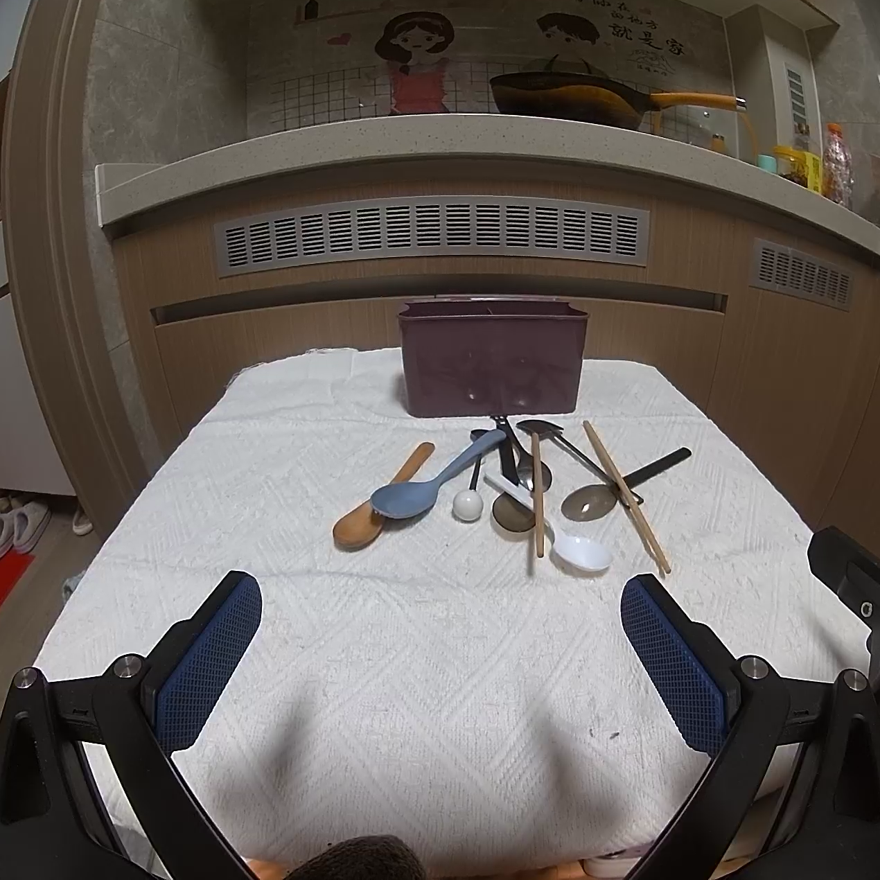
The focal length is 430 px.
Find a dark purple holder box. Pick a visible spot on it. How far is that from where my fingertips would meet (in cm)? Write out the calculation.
Where the fingertips would meet: at (439, 559), depth: about 13.1 cm
Dark purple holder box: at (474, 355), depth: about 40.4 cm
Ahead = object depth - fingertip depth = 40.4 - 13.1 = 27.3 cm
Right of the fingertips: about 3.3 cm
Down from the fingertips: about -12.4 cm
Total distance = sqrt(ahead^2 + right^2 + down^2) = sqrt(27.3^2 + 3.3^2 + (-12.4)^2) = 30.2 cm
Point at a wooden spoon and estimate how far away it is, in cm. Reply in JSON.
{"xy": [362, 524], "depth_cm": 28.9}
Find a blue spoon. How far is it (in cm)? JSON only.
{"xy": [397, 499], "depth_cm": 30.3}
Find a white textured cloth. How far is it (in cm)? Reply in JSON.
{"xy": [443, 690], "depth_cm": 19.0}
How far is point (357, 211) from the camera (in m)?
0.477
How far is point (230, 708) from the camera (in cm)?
17.1
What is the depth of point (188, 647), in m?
0.071
